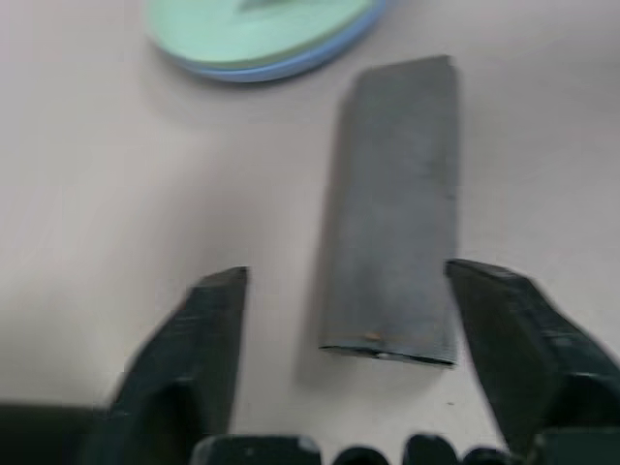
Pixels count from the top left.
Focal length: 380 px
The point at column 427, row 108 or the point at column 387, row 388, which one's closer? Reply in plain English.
Going with the point at column 387, row 388.
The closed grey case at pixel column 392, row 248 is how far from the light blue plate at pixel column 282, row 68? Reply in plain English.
Straight line: 14.3 cm.
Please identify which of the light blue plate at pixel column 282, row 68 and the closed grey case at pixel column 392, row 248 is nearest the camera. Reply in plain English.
The closed grey case is the nearer one.
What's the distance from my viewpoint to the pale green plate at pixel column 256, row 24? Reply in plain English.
Its depth is about 26.2 cm.
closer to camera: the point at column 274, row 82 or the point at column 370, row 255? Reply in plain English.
The point at column 370, row 255 is closer.
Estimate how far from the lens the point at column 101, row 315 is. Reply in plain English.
Depth: 21.9 cm.
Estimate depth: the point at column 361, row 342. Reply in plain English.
I'd say 16.0 cm.
